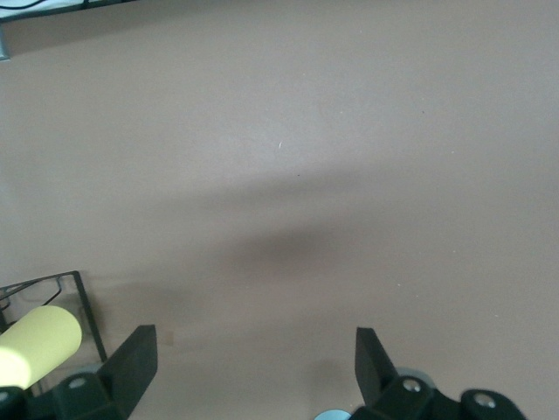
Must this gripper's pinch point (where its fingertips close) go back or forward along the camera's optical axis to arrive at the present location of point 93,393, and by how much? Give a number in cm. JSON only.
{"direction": "back", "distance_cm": 6.1}

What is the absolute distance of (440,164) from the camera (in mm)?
463

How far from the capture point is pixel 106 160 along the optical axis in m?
0.459

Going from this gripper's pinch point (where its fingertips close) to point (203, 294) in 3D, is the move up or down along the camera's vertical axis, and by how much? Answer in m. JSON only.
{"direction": "down", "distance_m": 0.060}

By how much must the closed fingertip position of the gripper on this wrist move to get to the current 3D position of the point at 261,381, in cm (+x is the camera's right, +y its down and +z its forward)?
(-2.0, 19.7, 34.7)

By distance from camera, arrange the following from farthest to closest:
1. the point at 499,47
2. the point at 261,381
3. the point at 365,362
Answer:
the point at 261,381
the point at 499,47
the point at 365,362

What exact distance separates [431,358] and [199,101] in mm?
500

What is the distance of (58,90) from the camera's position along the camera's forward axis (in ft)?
1.461

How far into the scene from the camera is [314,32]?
17.23 inches

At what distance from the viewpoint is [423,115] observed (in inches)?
17.86

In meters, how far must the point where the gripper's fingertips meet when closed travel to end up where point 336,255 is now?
0.330

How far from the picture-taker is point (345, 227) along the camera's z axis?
47.6cm

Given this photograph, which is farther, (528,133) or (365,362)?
(528,133)

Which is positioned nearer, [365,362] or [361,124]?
[365,362]

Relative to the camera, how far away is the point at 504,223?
476 mm

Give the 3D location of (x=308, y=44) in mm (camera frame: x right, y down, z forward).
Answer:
(35, -218, 440)

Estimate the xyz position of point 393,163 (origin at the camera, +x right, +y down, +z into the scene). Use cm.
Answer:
(15.3, -6.6, 46.3)

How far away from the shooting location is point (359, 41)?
0.439 meters

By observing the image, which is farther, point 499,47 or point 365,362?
point 499,47

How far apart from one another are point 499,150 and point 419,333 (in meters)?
0.285

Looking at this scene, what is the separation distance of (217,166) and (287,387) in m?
0.346

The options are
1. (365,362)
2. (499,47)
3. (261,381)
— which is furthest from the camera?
(261,381)

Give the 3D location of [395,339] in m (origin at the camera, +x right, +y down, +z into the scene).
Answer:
(0.169, 0.190, 0.501)

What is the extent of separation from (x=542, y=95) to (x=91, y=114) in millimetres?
608

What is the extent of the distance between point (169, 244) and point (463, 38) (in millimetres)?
484

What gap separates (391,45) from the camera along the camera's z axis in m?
0.440

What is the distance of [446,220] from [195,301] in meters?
0.378
